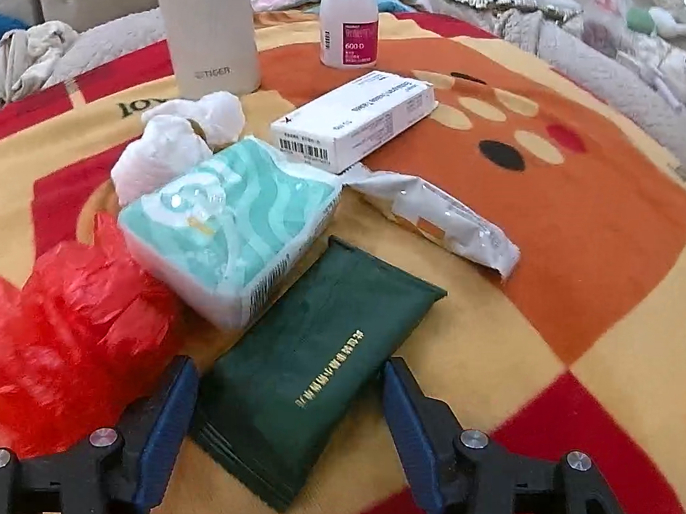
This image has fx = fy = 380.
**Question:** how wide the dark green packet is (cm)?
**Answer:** 4.2

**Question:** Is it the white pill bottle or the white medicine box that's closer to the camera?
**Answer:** white medicine box

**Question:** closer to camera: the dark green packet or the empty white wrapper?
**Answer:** dark green packet

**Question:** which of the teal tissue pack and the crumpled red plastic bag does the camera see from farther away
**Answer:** teal tissue pack

